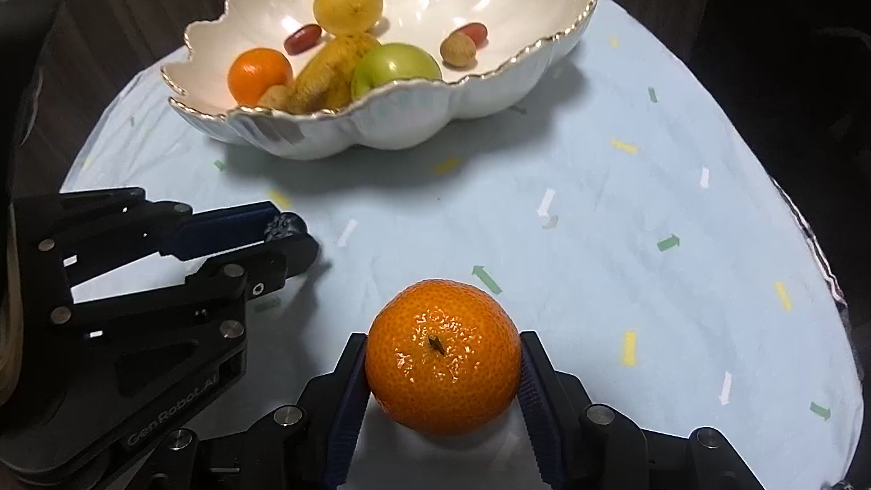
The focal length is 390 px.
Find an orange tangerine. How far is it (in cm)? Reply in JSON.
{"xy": [445, 366], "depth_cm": 9.1}
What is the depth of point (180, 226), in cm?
12.4
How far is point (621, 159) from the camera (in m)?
0.19
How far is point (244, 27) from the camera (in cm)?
25.0
